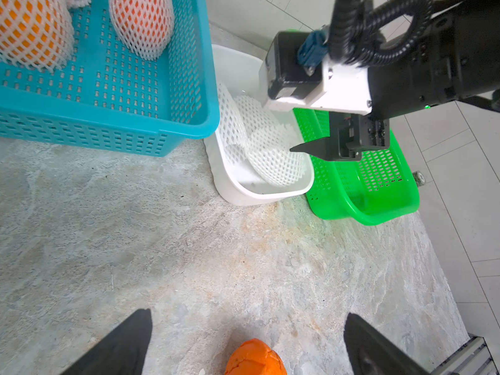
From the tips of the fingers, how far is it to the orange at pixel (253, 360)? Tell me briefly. Roughly 153 mm.
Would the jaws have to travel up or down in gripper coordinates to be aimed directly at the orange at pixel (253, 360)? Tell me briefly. Move the gripper down.
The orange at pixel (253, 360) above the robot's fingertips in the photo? No.
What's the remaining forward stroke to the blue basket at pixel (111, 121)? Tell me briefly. The blue basket at pixel (111, 121): 111 mm.
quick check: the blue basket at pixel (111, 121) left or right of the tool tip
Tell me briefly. Left, judging by the image.
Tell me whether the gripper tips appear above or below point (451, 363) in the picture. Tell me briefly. In the picture, the gripper tips are above point (451, 363).
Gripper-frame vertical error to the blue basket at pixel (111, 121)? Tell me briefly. 63 mm up.
